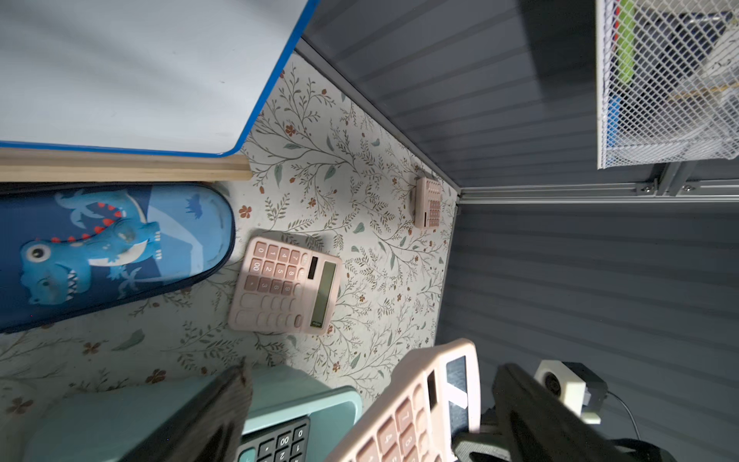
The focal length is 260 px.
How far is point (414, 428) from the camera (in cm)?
17.4
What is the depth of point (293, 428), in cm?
31.1
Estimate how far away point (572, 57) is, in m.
0.339
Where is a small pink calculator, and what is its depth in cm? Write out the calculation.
Pixel: (427, 201)
Edge pixels: (428, 178), (428, 228)
Apparent size = 228 - 178 = 50 px
Actual size ≈ 11.6 cm
Distance from the camera = focal length · actual size / apparent size = 260 · 11.6 / 50 = 60.3 cm
